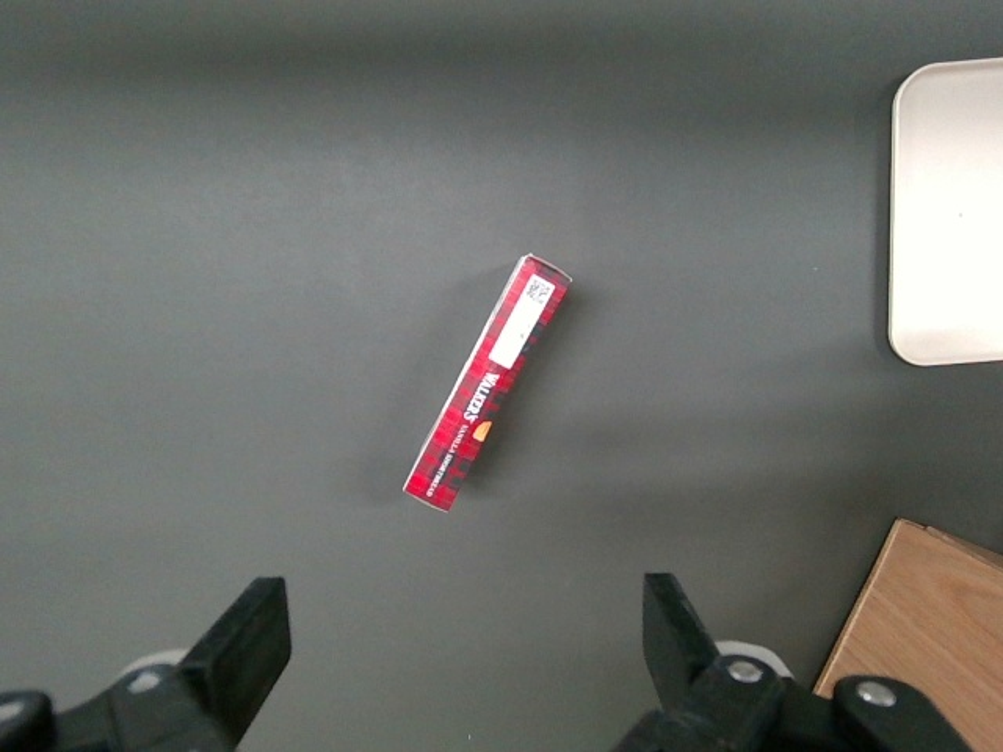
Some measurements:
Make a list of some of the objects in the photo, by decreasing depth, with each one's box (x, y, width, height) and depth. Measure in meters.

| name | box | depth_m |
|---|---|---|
| white plastic tray | [889, 58, 114, 307] | 0.547 |
| brown wooden box | [815, 520, 188, 232] | 0.524 |
| red plaid Walkers box | [404, 255, 166, 256] | 0.468 |

